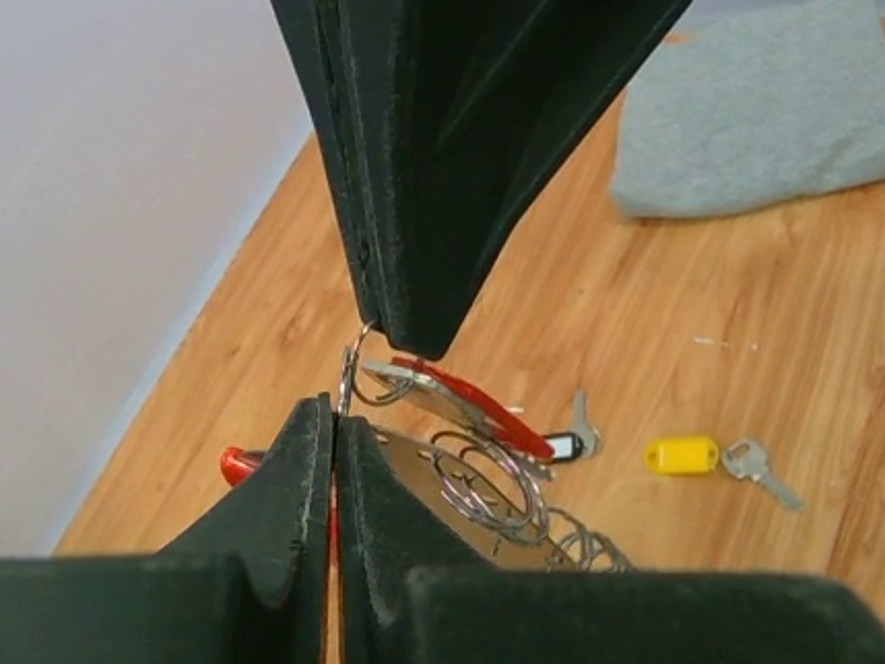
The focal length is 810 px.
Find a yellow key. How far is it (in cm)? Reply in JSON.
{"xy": [671, 456], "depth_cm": 49.9}
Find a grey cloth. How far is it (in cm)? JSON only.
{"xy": [782, 106], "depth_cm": 57.3}
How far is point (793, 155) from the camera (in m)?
0.547
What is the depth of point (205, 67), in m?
0.858
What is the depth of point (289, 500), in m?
0.098
